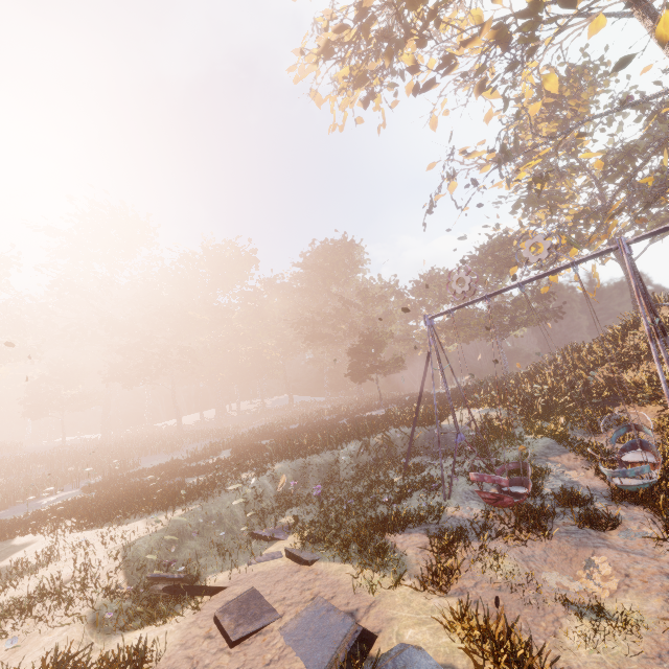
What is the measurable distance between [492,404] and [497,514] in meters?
13.2

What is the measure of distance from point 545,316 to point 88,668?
47.7 meters

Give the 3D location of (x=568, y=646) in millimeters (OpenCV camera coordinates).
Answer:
(3405, 4547, 4875)

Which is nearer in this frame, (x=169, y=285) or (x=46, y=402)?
(x=46, y=402)

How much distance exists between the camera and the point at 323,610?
661 centimetres

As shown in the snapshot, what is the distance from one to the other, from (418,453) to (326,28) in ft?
74.7

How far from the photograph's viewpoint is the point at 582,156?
19.5m

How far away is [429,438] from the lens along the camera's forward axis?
18125 mm

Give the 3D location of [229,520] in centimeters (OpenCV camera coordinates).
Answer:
(-380, 671, 1209)

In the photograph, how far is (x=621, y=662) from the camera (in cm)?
441

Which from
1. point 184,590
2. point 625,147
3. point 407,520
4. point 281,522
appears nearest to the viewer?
point 184,590

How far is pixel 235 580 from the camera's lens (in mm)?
8703

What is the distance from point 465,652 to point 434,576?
2.41 m

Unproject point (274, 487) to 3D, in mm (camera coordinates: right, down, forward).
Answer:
(-2837, 7228, 15789)

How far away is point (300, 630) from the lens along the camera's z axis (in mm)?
6270

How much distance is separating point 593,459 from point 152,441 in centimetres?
4742

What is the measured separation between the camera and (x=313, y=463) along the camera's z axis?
16.9 metres

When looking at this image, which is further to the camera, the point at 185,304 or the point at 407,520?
the point at 185,304

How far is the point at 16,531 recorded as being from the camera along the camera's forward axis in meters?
15.5

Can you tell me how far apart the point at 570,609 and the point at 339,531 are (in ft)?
18.0

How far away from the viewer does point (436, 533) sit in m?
8.77

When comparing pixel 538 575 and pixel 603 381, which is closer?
pixel 538 575

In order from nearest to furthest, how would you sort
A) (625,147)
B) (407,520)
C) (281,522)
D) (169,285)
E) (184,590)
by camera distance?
1. (184,590)
2. (407,520)
3. (281,522)
4. (625,147)
5. (169,285)
